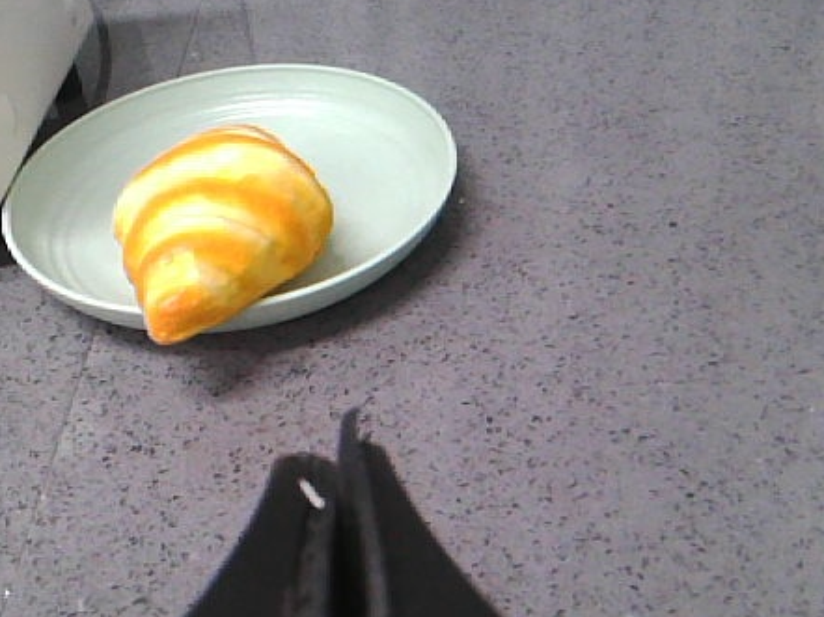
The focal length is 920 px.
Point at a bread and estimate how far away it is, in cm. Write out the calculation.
Pixel: (228, 217)
Opposite edges: (129, 278), (308, 166)
Apparent span = √((308 − 129)² + (278 − 166)²) = 211 px
True span ≈ 7.7 cm
Depth = focal length × true span ÷ apparent span = 920 × 7.7 ÷ 211 = 33.6 cm
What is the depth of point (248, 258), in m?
0.312
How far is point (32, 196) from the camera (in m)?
0.409
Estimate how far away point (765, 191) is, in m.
0.390
